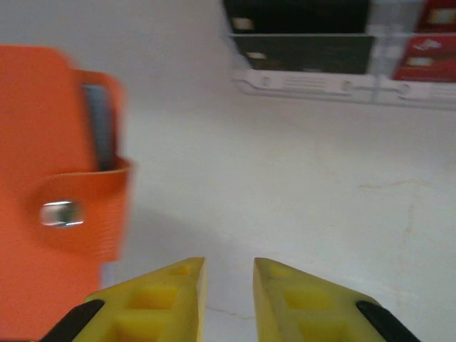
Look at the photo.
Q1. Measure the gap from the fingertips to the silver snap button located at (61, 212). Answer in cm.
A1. 5.9 cm

